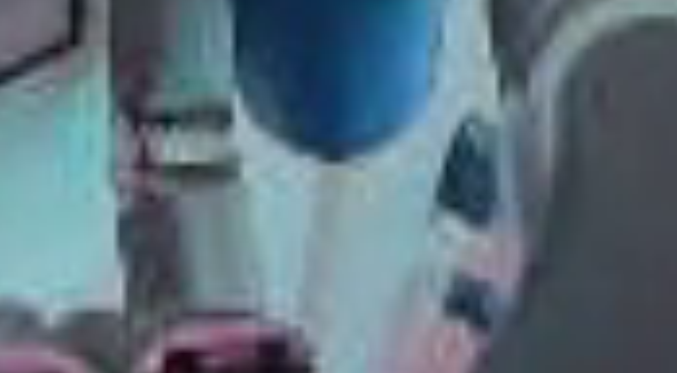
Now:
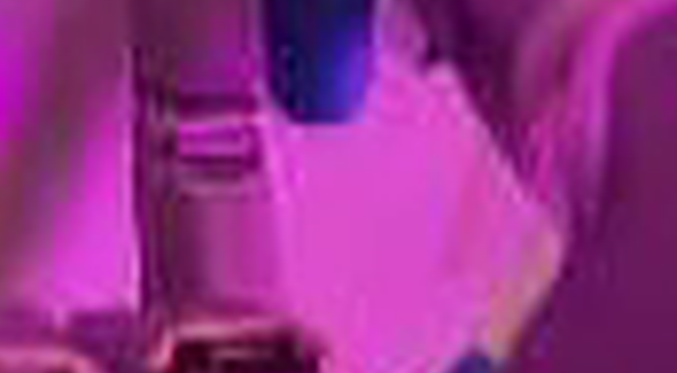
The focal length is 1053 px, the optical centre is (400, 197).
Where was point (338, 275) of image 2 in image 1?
hidden
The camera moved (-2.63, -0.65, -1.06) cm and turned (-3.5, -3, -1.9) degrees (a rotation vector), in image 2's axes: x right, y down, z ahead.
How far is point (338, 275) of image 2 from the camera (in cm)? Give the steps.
Match in image 1: hidden, so can't triangulate
Depth by eye ≈ 23.2 cm
